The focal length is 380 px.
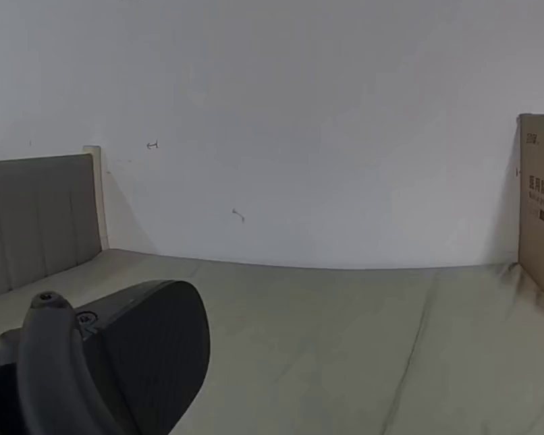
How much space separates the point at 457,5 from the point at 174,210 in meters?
1.20

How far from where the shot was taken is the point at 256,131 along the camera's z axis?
1251mm

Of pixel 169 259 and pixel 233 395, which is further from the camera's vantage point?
pixel 169 259

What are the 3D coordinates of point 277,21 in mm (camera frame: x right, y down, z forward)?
(-11, -626, 1151)

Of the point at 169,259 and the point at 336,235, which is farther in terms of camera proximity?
the point at 169,259

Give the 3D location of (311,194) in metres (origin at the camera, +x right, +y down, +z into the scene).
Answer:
(0.127, -0.074, 1.245)

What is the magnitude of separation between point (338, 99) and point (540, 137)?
0.63 meters

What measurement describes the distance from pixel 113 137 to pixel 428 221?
118.3 centimetres

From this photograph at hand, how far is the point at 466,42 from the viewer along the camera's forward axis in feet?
3.24

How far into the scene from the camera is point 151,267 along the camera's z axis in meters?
1.31

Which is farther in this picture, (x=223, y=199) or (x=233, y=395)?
(x=223, y=199)

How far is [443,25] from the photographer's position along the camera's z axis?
997mm

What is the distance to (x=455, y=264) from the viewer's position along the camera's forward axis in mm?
1167

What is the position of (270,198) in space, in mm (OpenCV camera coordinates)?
(-3, -61, 1288)

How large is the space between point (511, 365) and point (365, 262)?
0.67 metres

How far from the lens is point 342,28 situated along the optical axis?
3.591 feet

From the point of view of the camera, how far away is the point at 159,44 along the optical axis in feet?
4.24

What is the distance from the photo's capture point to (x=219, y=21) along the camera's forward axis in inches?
47.62

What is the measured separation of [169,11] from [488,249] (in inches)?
54.76

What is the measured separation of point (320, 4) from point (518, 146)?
0.81m

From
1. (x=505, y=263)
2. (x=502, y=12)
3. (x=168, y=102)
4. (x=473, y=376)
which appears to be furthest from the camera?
(x=168, y=102)

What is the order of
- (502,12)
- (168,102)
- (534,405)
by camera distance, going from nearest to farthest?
(534,405), (502,12), (168,102)

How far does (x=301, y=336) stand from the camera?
860 millimetres
